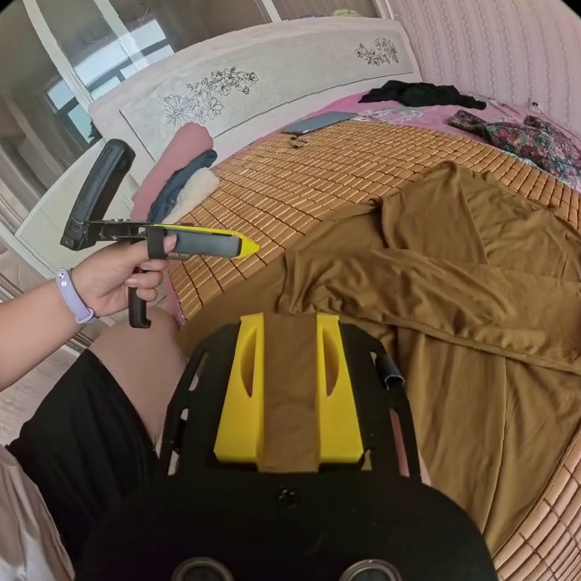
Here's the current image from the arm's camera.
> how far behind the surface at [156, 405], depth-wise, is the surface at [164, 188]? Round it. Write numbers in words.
twelve inches
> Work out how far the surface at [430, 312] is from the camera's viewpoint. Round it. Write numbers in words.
nine inches
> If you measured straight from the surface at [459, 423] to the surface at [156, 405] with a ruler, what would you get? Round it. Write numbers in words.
fifteen inches
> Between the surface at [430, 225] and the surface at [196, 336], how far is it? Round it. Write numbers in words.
fifteen inches
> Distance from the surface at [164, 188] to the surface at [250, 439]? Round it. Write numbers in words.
twenty-eight inches
